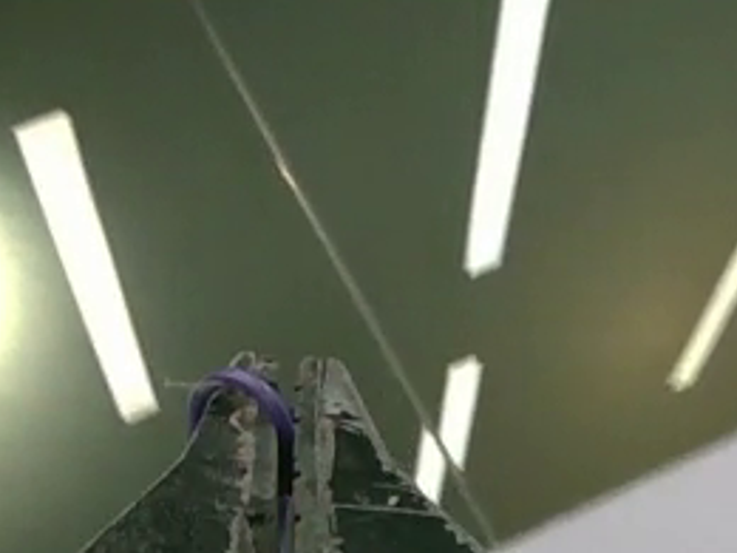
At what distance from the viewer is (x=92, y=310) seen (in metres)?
0.880

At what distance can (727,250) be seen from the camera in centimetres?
94.8

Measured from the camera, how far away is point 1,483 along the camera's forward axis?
0.828 meters

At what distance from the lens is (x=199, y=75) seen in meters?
0.975

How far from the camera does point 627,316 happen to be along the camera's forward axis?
92.2 centimetres

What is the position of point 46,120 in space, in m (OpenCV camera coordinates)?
(-0.254, -0.123, 0.945)

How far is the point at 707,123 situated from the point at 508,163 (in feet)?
0.544

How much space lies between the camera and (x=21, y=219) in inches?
35.79

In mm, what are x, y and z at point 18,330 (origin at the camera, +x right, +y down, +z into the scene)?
(-254, 39, 874)

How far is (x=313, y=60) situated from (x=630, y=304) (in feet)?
1.042

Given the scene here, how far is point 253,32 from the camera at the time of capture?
39.43 inches

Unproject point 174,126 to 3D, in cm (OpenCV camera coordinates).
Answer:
(-15.4, -11.9, 95.3)

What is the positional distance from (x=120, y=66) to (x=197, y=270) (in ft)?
0.626

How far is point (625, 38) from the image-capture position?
1.021 meters

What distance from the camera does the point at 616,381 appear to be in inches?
35.47

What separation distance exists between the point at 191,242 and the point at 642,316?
0.339 metres
